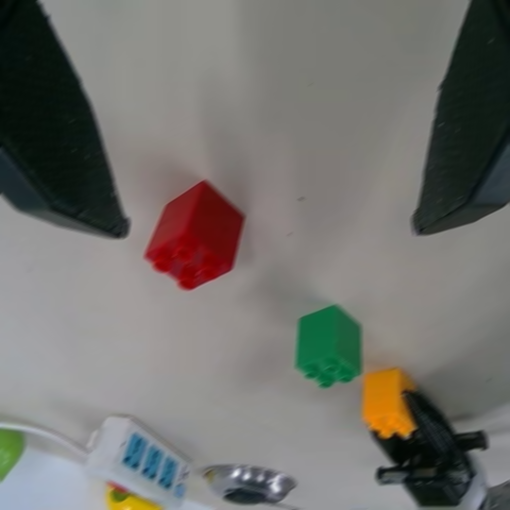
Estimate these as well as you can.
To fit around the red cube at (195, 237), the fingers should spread 48 millimeters.
